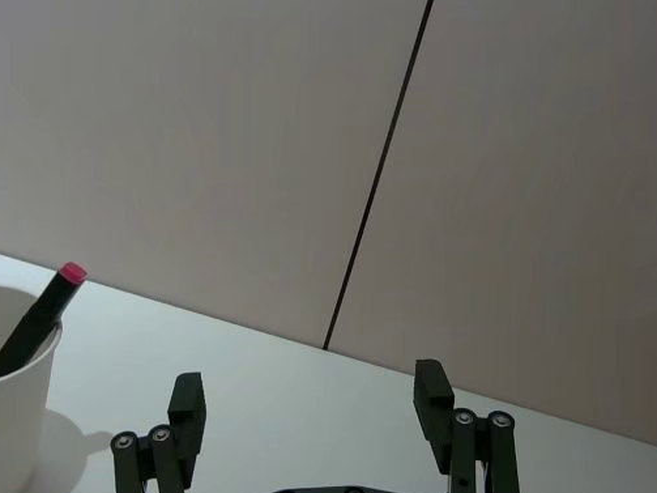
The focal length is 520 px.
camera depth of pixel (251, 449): 0.375 metres.
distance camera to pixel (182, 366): 0.425 metres.
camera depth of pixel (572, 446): 0.457 metres.
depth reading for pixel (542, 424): 0.471 metres.
